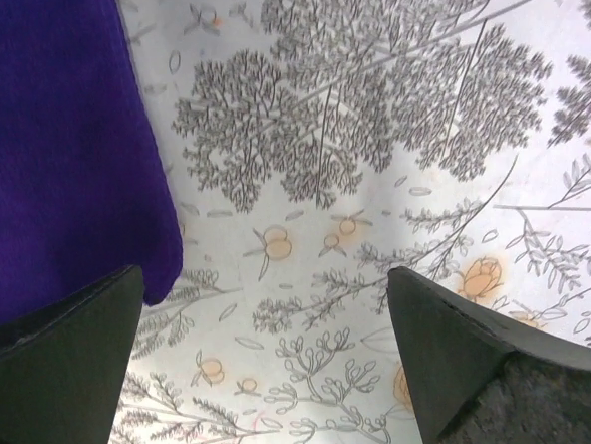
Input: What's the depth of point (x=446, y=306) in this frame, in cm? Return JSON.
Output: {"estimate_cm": 10.6}
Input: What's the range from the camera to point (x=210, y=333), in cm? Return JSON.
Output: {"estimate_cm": 19.4}
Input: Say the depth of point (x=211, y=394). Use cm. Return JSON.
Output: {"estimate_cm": 20.4}
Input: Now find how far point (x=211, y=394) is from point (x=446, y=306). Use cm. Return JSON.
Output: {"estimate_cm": 13.8}
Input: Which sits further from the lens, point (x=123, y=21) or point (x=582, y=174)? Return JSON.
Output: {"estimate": "point (x=582, y=174)"}
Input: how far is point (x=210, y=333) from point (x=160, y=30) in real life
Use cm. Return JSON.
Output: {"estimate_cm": 12.6}
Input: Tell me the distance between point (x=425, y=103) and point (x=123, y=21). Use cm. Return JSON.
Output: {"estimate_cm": 11.7}
